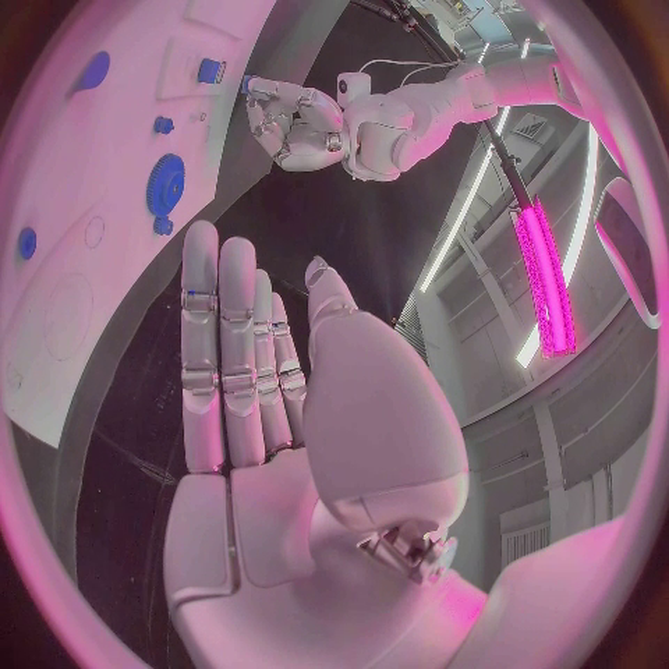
Give the depth of the spot at 174,460 relative to the camera.
Options: 50 centimeters | 30 centimeters
Answer: 50 centimeters
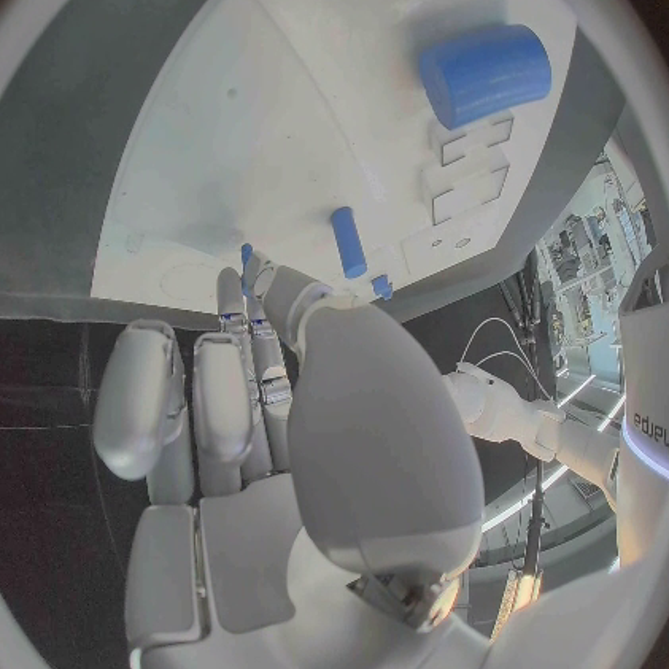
Give the depth of the spot at 342,215 relative to the camera.
Options: 14 centimeters | 27 centimeters
Answer: 14 centimeters
